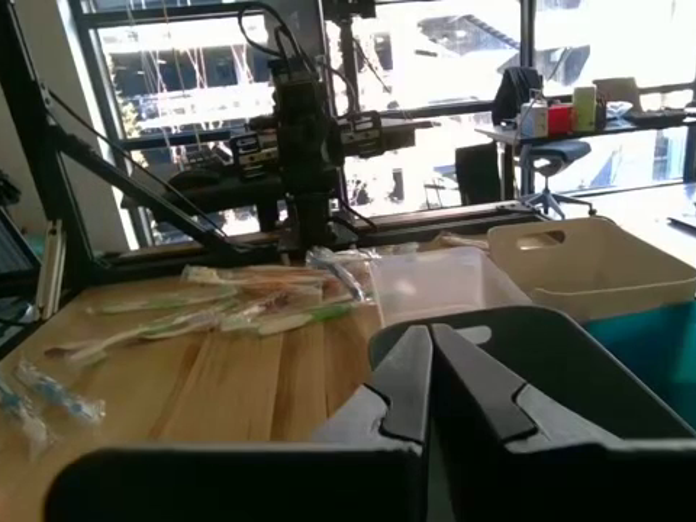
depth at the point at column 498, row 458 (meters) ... 0.06
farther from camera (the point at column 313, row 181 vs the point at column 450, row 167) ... point at column 450, row 167
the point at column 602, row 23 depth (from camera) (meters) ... 3.36
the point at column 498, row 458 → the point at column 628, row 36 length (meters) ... 4.32
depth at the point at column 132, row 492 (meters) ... 0.04
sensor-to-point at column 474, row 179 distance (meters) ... 3.43
